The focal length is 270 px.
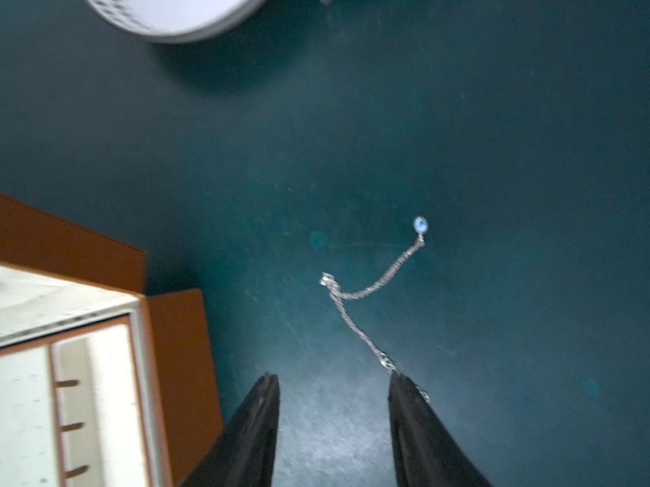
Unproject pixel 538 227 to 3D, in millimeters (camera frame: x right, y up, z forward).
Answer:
(156, 11, 197)

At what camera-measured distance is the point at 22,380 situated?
18.2cm

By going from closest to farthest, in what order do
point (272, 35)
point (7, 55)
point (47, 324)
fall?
point (47, 324) → point (272, 35) → point (7, 55)

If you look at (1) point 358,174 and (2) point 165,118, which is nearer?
(1) point 358,174

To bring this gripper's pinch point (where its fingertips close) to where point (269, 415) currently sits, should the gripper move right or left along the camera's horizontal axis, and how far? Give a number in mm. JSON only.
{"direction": "left", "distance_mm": 19}

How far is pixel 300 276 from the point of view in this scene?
0.22 metres

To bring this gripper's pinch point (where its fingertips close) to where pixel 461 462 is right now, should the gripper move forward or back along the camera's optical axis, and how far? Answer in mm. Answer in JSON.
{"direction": "back", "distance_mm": 36}

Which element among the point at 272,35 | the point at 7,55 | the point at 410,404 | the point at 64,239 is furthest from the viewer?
the point at 7,55

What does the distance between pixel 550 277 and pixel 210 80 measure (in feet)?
1.04

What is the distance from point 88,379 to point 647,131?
0.41m

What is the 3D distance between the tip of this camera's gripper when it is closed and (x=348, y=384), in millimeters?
123

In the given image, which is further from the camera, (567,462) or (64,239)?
(567,462)

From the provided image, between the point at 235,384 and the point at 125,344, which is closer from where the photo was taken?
the point at 125,344

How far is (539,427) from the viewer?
186mm

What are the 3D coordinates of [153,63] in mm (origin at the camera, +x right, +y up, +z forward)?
(-166, 164, 262)

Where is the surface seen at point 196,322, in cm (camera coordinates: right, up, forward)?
(-9.8, -5.6, 21.1)

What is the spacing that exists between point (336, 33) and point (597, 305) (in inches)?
11.08

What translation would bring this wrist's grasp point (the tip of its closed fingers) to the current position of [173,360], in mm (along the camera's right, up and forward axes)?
(-101, -23, 85)

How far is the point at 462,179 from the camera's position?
0.21 m

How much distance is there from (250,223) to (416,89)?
171 millimetres

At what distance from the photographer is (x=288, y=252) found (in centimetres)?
22.4

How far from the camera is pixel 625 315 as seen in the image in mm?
184

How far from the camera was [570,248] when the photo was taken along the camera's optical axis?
193 mm

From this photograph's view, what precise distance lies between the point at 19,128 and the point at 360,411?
415mm

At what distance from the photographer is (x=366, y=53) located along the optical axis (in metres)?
0.23

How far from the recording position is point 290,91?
237mm

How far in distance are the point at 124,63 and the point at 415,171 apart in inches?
11.70
